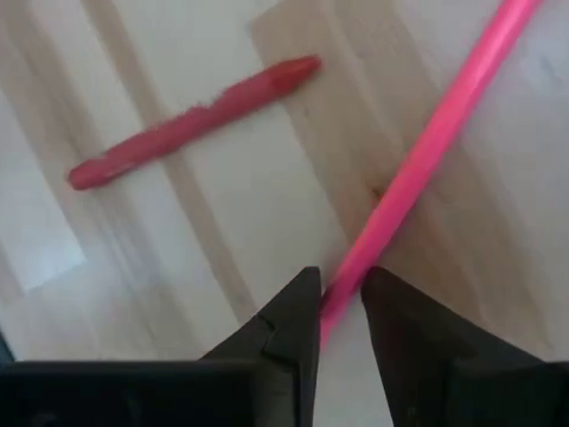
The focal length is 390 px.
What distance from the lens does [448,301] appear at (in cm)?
10.0

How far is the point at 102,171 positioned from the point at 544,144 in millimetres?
123

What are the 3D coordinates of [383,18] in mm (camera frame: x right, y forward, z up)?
(25, 94, 48)

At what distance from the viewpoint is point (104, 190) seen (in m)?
0.127

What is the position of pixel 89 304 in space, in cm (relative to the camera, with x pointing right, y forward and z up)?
(-6.7, 13.6, -3.1)

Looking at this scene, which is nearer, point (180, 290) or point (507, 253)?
point (507, 253)

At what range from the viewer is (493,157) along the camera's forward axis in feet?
0.300

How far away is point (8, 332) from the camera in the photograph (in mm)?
150

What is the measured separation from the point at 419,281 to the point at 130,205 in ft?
0.295

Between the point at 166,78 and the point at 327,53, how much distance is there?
0.157 ft

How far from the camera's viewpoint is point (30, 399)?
0.037 m

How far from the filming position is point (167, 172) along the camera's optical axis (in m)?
0.119

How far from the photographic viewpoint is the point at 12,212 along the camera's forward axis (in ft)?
0.459

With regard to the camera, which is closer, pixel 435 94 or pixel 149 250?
pixel 435 94

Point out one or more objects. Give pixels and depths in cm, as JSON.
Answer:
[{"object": "red pen", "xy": [191, 119], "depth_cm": 11.1}, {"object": "thin pink pen", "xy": [439, 131], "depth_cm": 9.2}]

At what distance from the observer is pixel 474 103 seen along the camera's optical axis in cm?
9.0

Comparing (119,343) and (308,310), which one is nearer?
(308,310)
